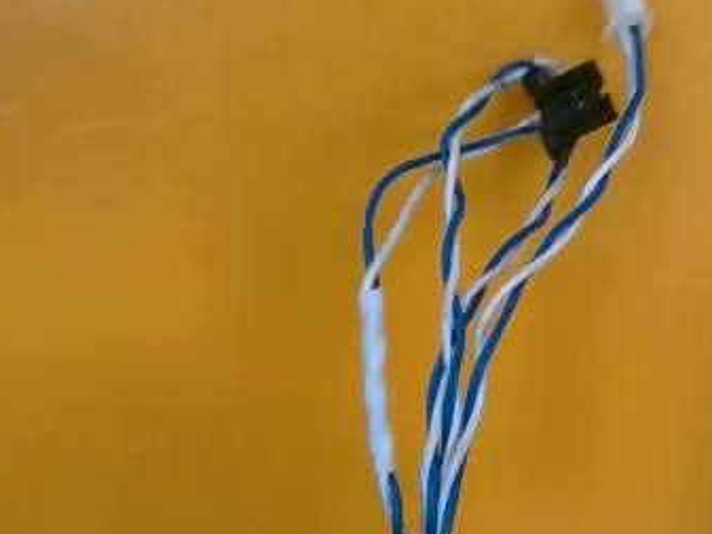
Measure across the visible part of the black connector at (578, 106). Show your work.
Actual size ≈ 1.0 cm
Edges: (538, 120), (608, 96)
Size in the image = √((608 - 538)² + (120 - 96)²) = 74 px
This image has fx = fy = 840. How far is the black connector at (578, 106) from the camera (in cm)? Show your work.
Distance = focal length × actual size / size in the image = 840 × 1.0 / 74 = 11.4 cm
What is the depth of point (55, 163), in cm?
12.0
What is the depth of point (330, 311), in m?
0.126
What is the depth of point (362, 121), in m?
0.119
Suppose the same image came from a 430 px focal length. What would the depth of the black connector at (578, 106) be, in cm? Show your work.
Distance = focal length × actual size / size in the image = 430 × 1.0 / 74 = 5.8 cm
